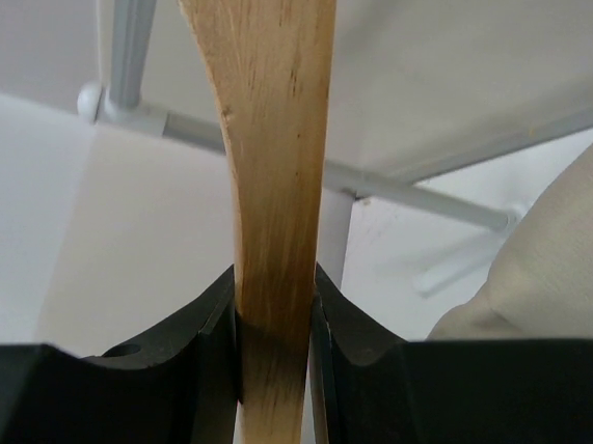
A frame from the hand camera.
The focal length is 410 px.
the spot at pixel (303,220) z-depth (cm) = 9
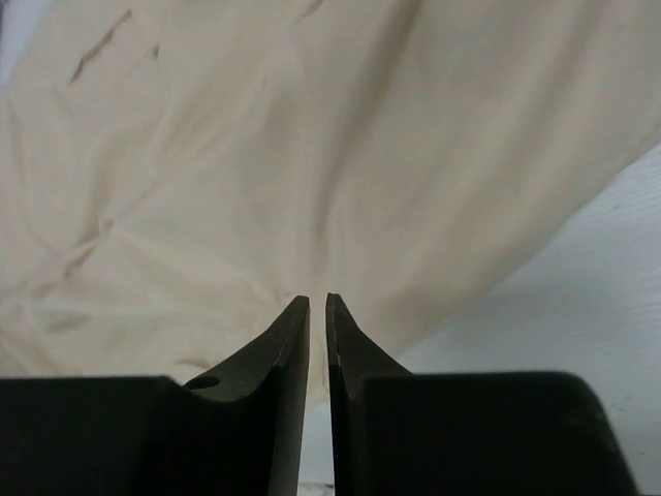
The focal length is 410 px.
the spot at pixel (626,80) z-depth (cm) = 18
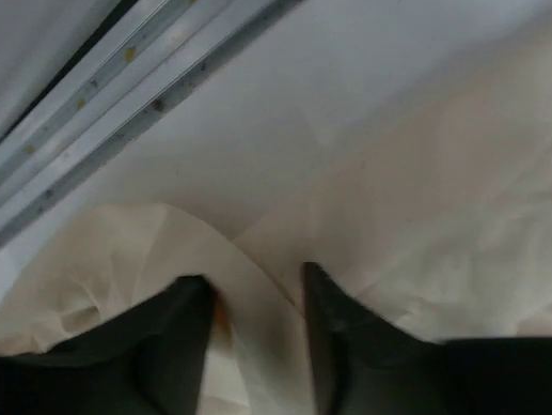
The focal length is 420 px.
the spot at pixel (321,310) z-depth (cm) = 10
